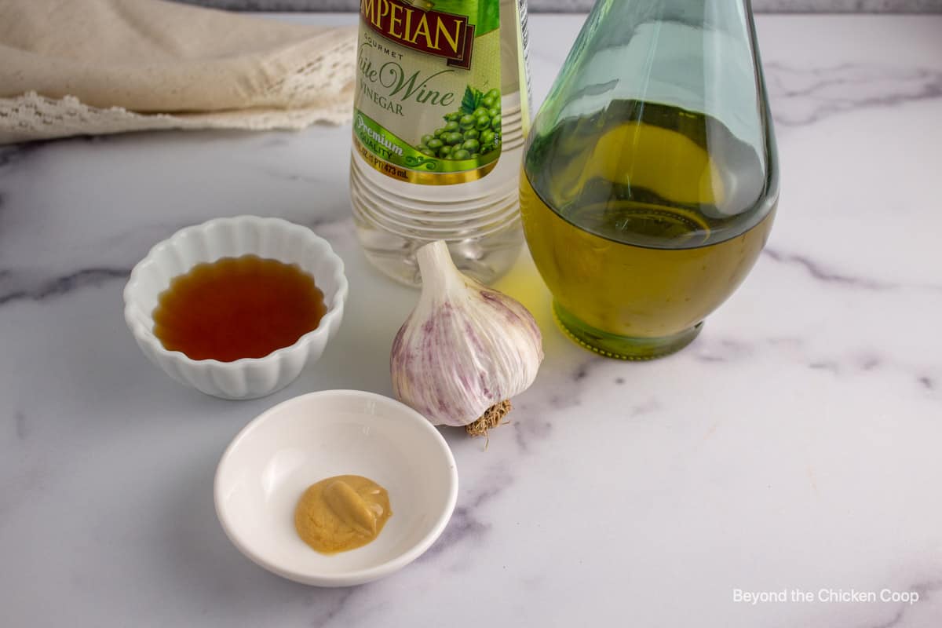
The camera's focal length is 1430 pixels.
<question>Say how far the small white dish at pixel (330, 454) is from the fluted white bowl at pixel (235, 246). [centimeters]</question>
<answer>10.6</answer>
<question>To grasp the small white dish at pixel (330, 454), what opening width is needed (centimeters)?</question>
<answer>8.6</answer>
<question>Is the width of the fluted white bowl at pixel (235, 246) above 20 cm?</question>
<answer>No</answer>
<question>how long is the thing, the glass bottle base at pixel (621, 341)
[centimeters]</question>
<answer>5.1</answer>
